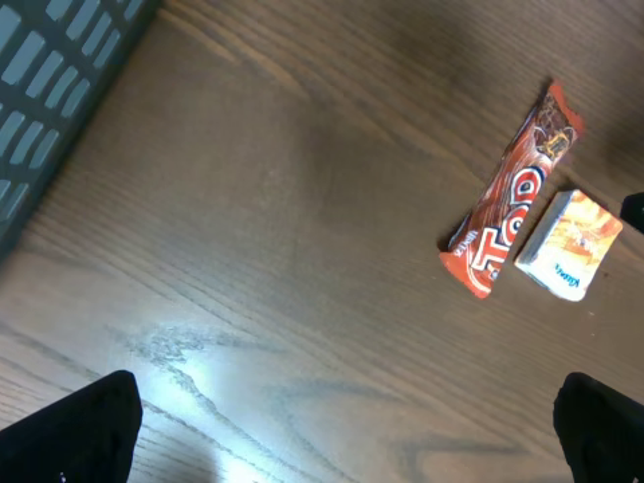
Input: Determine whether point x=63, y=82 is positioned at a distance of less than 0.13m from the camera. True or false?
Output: false
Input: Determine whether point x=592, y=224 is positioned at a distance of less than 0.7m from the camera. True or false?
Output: true
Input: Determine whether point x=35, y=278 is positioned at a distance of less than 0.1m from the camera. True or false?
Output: false
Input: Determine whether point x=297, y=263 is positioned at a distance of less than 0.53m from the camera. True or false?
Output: true
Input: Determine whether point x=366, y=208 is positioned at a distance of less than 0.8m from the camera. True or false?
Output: true
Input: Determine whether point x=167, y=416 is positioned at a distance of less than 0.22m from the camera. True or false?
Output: false
